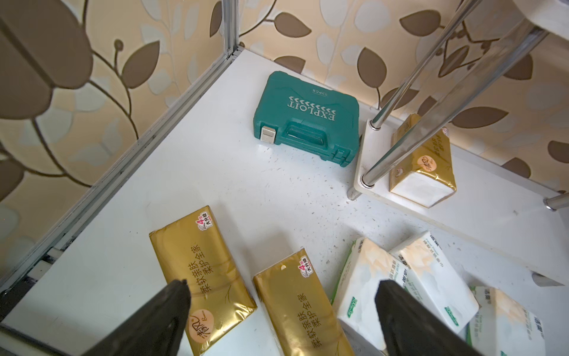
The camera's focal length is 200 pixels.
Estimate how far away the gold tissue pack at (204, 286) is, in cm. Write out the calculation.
Real size: about 14.8 cm
Edge pixels: (173, 222), (226, 332)
Size in the image = sqrt((226 - 173)^2 + (332 - 222)^2) = 122 px
Depth = focal length * real size / size in the image = 200 * 14.8 / 122 = 24.3 cm
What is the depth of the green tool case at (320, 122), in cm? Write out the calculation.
Real size: about 23.7 cm
Edge pixels: (259, 102), (358, 135)
Size in the image = sqrt((358 - 259)^2 + (135 - 102)^2) = 104 px
Depth = focal length * real size / size in the image = 200 * 23.7 / 104 = 45.6 cm
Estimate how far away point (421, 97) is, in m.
0.583
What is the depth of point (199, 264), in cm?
25.9
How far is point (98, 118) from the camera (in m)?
0.348
